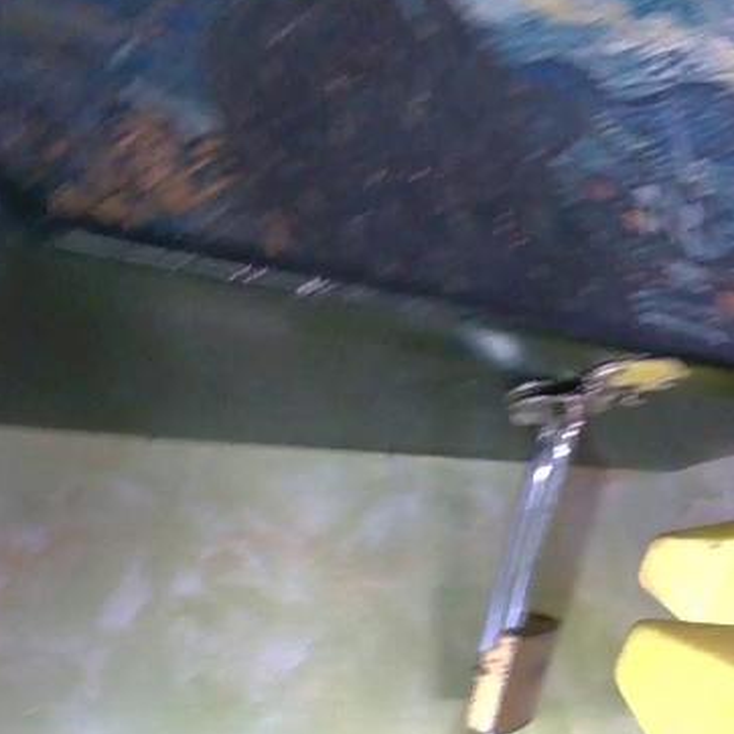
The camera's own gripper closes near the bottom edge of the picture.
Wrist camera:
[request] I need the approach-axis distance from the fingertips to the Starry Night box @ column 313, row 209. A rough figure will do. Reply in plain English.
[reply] In the pointing direction, the distance still to close between the jaws and the Starry Night box @ column 313, row 209 is 0.05 m.
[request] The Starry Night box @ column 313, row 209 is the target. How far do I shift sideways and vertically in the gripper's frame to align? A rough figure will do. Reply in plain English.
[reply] The sideways and vertical offset from the gripper's axis to the Starry Night box @ column 313, row 209 is 0.01 m left and 0.05 m up.
